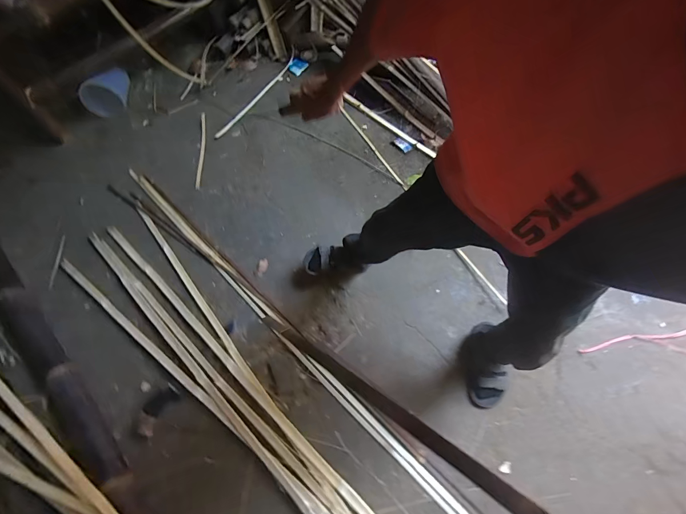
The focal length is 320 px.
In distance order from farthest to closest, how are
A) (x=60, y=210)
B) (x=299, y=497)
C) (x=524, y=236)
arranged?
(x=60, y=210) > (x=299, y=497) > (x=524, y=236)

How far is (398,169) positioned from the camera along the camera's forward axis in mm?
1337

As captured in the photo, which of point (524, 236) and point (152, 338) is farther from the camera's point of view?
point (152, 338)

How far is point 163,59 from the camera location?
4.427ft

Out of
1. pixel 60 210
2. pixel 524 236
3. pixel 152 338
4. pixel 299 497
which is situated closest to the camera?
pixel 524 236

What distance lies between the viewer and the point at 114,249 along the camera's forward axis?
1.216 m

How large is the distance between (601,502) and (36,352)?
1.767 m

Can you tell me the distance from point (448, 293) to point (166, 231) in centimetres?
107.4

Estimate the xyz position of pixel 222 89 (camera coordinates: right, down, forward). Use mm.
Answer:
(-569, -789, 1521)

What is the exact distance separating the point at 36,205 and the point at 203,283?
2.517 ft

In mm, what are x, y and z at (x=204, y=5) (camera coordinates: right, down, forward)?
(-584, -1063, 1369)

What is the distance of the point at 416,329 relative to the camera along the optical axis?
3.498 ft

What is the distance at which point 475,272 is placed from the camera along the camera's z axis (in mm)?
1117

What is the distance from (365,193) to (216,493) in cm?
107.2

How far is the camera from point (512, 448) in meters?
0.916

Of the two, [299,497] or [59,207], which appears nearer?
[299,497]

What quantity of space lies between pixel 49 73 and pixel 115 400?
133.5 cm

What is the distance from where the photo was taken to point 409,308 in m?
1.094

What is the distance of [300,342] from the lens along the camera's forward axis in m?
1.079

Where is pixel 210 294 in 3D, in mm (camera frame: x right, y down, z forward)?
(-476, 137, 1163)

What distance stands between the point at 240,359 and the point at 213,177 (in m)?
0.727

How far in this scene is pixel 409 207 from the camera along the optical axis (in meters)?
0.670
